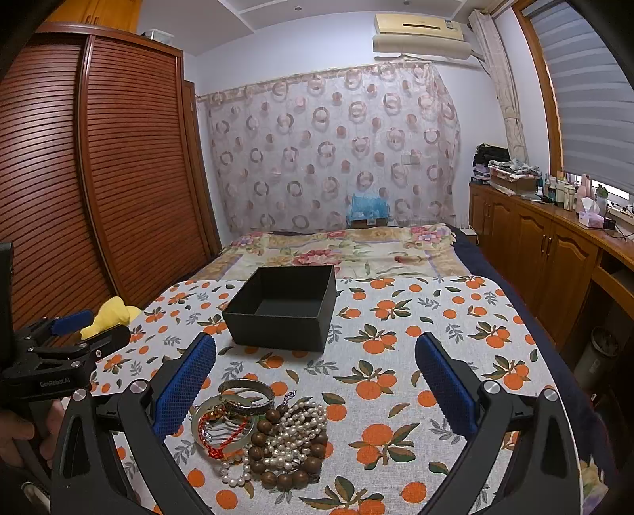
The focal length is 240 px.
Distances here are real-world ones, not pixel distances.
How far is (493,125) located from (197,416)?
2.61m

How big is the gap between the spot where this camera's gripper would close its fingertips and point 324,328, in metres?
0.17

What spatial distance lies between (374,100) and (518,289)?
1847mm

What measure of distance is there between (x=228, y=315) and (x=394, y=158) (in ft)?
6.72

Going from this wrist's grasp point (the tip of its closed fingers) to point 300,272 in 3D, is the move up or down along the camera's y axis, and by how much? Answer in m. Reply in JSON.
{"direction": "up", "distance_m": 0.028}

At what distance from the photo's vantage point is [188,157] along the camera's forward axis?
3.924ft

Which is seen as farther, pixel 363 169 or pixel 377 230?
pixel 363 169

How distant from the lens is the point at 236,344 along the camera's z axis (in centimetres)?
32.0

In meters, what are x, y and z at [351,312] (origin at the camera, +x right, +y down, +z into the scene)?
(0.053, 0.066, 0.353)

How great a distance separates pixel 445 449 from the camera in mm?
147

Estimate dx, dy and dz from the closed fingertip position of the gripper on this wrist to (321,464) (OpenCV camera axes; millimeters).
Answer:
(3, 127, 24)

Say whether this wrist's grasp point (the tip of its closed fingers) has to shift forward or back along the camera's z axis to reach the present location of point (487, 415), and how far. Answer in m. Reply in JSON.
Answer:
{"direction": "back", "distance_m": 0.081}

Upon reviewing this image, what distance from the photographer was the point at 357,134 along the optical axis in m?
1.86

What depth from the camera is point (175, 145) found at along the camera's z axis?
3.540ft

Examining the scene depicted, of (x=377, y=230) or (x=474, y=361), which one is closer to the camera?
(x=474, y=361)

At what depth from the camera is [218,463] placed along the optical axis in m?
0.16

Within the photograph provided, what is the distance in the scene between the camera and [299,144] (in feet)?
6.45

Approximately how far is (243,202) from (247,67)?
4.609 feet

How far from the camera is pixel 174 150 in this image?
42.42 inches

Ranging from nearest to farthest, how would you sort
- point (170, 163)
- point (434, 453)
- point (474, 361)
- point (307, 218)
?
point (434, 453) < point (474, 361) < point (170, 163) < point (307, 218)

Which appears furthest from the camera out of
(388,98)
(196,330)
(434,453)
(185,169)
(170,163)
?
(388,98)

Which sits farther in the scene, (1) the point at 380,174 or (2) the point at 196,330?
(1) the point at 380,174

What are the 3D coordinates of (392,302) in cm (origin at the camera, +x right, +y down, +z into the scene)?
(11.8, 5.4, 35.8)

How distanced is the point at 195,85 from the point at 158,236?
195.5 cm

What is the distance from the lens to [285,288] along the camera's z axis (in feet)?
1.31

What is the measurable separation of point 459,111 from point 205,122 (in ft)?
7.89

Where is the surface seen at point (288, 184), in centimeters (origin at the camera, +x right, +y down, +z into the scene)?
(-25.3, -75.4, 214.1)
